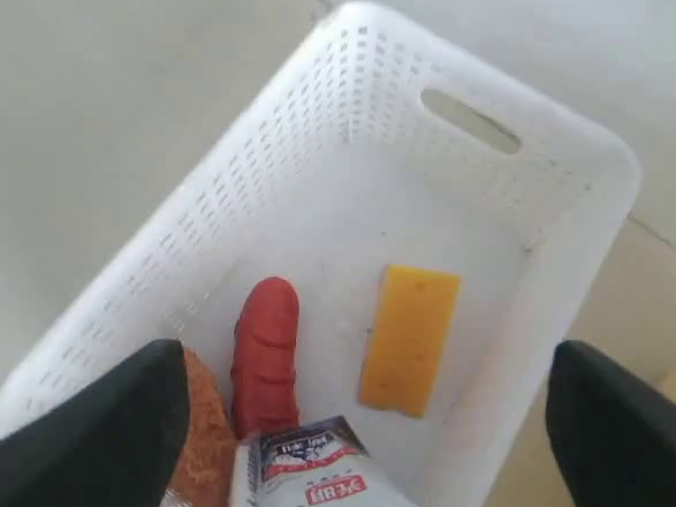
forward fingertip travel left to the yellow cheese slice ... 0.116 metres
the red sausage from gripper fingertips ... 0.136 metres
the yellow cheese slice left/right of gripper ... Right
